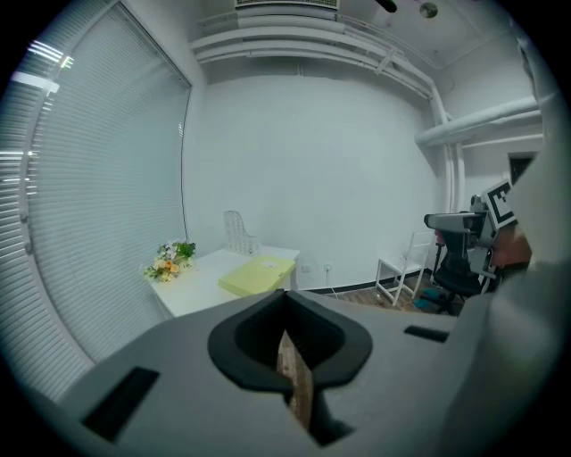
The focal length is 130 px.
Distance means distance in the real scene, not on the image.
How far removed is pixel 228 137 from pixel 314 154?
3.011ft

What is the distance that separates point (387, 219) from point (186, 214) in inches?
84.79

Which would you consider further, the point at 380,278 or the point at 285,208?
the point at 380,278

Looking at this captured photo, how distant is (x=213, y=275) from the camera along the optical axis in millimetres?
644

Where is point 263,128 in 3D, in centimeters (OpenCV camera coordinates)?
(-23.1, -102.9, 121.2)

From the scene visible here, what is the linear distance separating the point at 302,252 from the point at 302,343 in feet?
4.420

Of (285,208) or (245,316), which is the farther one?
(285,208)

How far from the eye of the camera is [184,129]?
0.914 metres

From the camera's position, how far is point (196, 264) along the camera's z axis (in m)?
0.757

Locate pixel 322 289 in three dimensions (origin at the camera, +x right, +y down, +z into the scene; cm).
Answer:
(43.3, 74.8, 146.9)

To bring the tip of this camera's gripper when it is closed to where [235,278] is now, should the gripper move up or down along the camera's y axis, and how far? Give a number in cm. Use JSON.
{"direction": "down", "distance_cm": 17.6}

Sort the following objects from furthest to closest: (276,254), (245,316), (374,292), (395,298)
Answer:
1. (374,292)
2. (395,298)
3. (276,254)
4. (245,316)

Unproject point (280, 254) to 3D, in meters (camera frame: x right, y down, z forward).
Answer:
(-0.036, 0.200, 0.924)

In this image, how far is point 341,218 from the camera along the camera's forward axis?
4.485 feet

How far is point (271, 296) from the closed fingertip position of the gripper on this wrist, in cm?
2.5

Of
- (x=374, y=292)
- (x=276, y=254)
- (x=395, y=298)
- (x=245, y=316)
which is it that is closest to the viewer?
(x=245, y=316)

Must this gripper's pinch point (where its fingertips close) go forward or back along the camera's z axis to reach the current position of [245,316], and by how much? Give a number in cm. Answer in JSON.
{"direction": "back", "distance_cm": 4.5}

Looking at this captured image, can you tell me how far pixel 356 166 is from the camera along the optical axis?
128.4cm

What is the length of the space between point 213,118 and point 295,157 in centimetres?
105.2

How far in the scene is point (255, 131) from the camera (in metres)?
1.214

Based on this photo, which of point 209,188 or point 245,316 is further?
point 209,188

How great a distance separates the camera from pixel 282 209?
1.331 metres

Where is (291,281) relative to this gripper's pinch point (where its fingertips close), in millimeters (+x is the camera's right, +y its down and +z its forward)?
(34, 372, 877)

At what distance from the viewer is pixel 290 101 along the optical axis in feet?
3.835

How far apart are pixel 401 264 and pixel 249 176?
1.960 meters

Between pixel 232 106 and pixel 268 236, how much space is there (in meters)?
1.526

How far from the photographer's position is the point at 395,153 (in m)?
1.254
